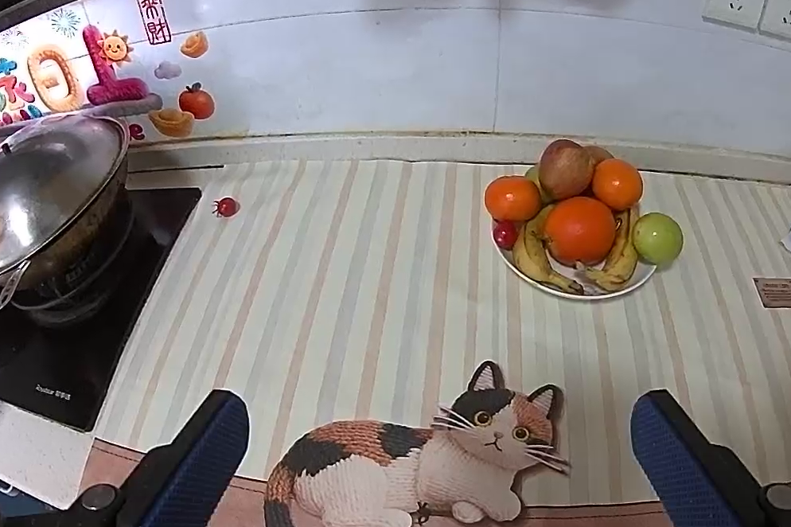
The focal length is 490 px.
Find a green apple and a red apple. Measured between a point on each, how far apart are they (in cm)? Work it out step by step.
Green apple: at (657, 237), depth ≈ 48.9 cm
Red apple: at (565, 166), depth ≈ 50.9 cm
Offset across the image ≈ 12.5 cm
Depth offset = 50.9 − 48.9 = 2.0 cm
Distance = √(offset across the image² + depth offset²) = √(12.5² + 2.0²) = 12.7 cm
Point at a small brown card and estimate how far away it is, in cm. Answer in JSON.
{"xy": [780, 291], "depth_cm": 51.7}
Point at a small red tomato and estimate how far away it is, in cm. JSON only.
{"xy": [224, 207], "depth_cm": 64.1}
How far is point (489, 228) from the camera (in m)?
0.61
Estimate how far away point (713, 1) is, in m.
0.48
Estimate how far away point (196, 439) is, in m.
0.09
